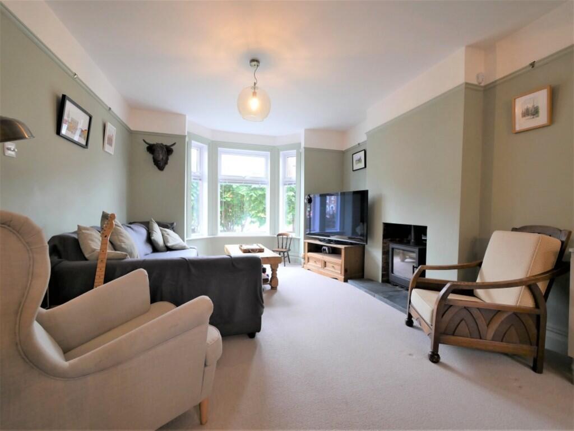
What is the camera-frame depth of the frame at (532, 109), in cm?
183.3
